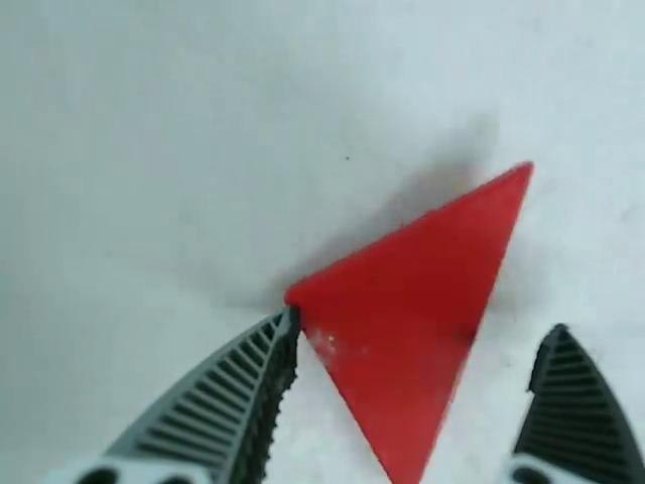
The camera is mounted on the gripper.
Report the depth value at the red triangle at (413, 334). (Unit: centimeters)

11.4

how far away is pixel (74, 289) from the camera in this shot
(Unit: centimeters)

11.9

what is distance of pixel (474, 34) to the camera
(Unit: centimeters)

10.6

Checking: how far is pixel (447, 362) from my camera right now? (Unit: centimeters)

11.6

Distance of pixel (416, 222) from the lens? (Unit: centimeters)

10.8

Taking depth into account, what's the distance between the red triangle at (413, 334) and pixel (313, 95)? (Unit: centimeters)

6.3

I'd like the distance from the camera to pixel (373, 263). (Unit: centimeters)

11.0

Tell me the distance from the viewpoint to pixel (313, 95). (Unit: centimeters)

10.9

